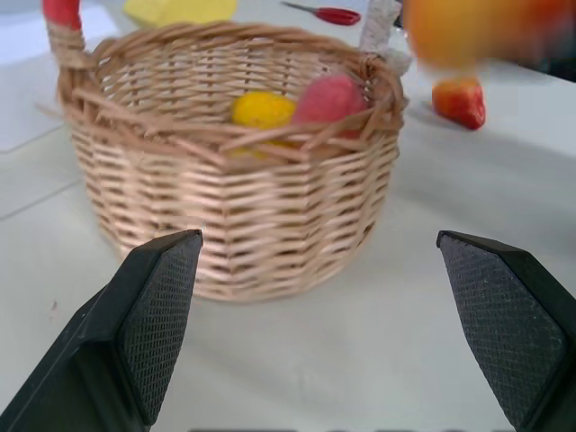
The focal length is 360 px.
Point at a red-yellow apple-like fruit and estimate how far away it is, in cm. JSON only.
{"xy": [460, 102], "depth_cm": 39.2}
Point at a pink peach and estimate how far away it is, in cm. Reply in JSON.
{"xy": [331, 98], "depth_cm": 23.6}
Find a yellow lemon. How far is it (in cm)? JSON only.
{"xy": [259, 110], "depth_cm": 28.6}
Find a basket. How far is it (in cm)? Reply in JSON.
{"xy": [234, 216], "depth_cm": 16.8}
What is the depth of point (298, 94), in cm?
30.5
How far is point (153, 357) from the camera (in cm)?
6.9
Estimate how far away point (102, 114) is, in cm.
15.9
